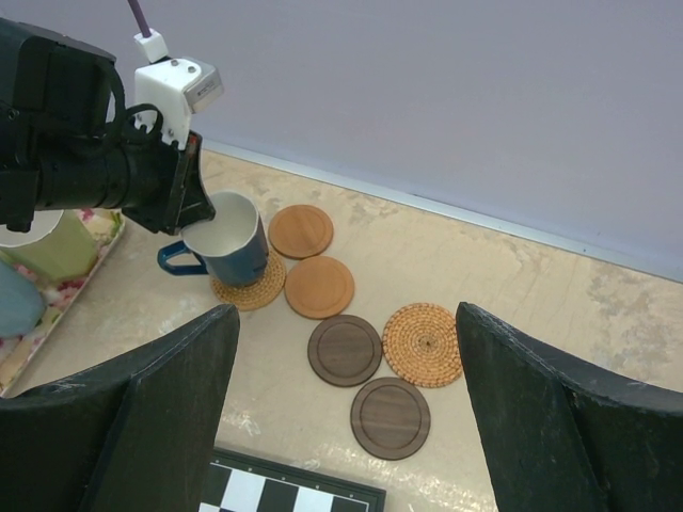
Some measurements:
the tan coaster located at (418, 340) distance from viewpoint:
521 millimeters
the pale green cup located at (58, 250) distance from viewpoint:
474 millimeters
the dark brown coaster located at (390, 411) distance from viewpoint:
477 millimeters
the dark blue cup located at (228, 244) distance from viewpoint:
478 millimeters
the dark brown coaster located at (390, 411) measured width:
89 millimeters
